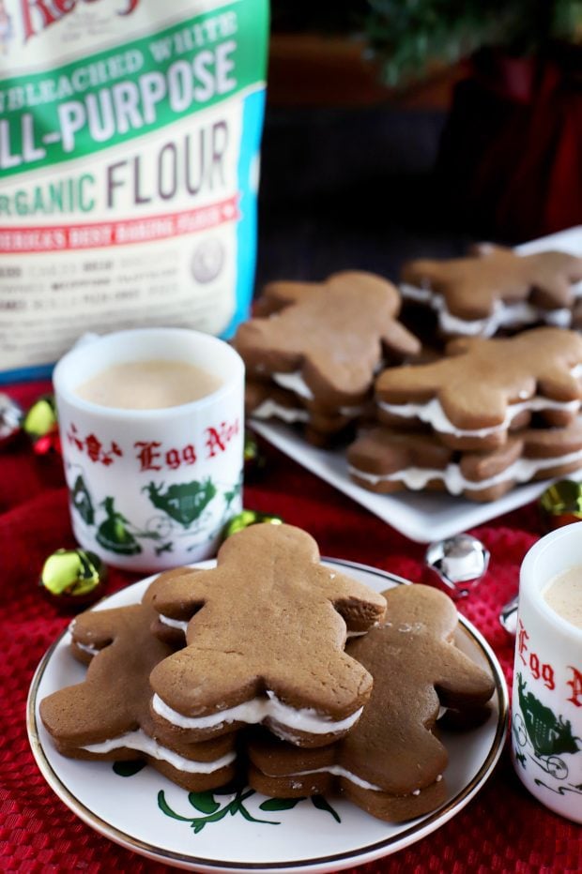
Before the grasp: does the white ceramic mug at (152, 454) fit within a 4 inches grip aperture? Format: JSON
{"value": true}
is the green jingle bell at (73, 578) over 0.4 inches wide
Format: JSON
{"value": true}
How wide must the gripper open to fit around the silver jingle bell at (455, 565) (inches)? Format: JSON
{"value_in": 0.9}
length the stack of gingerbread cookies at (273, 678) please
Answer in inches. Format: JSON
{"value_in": 5.6}
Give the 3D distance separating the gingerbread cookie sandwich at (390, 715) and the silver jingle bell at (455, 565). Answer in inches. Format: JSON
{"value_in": 4.5}
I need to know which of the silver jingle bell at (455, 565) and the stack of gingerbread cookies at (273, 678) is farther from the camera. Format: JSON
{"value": "silver jingle bell"}
